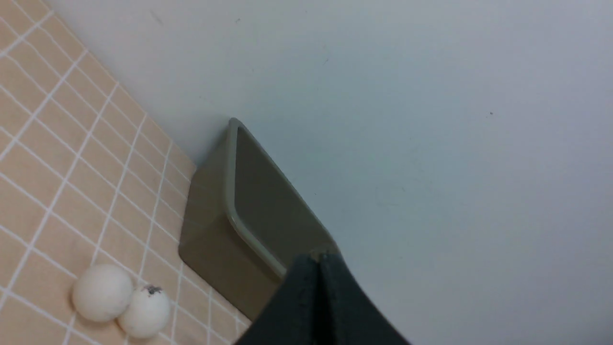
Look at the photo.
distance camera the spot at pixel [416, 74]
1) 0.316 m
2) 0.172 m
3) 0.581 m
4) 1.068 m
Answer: 3)
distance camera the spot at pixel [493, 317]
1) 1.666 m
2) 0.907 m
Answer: 2)
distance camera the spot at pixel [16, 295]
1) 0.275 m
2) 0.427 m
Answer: 1)
